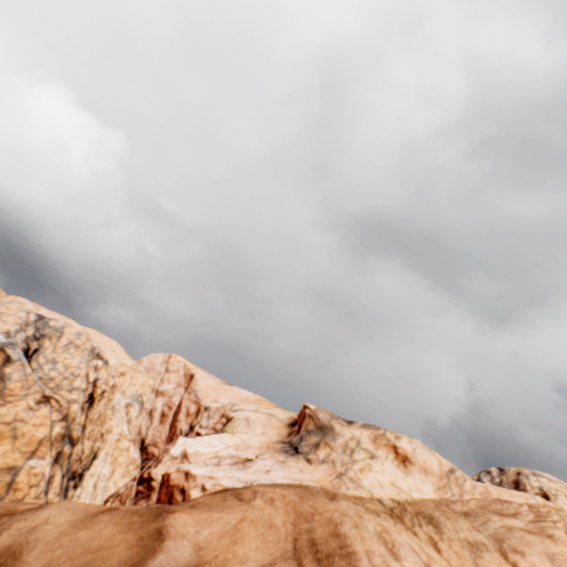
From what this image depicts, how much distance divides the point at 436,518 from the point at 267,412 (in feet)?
114

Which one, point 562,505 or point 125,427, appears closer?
point 125,427

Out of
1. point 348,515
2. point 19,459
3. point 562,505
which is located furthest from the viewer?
point 562,505

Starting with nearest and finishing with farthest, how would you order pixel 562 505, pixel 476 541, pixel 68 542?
1. pixel 68 542
2. pixel 476 541
3. pixel 562 505

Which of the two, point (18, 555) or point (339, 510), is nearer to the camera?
point (18, 555)

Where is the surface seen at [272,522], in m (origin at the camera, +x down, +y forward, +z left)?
(3.82, 6.05, 0.17)

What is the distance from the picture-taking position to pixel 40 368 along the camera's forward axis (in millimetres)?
31625

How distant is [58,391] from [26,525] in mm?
30951

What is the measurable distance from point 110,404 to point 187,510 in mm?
41508

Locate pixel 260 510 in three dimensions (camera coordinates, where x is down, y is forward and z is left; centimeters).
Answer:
(384, 644, 37)

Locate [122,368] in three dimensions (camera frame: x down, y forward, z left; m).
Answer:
(10.79, 49.56, 19.51)

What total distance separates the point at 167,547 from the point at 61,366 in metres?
32.4

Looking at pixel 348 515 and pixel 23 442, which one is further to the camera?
pixel 23 442

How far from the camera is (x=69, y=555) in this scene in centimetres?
433

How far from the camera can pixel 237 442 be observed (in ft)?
119

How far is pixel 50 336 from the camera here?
1296 inches

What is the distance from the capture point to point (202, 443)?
34247 mm

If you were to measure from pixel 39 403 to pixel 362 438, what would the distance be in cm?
2662

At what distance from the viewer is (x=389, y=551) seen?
20.5 feet

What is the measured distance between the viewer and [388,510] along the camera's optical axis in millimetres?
9164

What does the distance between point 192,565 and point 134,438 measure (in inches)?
1794

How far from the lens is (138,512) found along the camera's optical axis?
5.27 meters

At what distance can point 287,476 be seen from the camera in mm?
29056
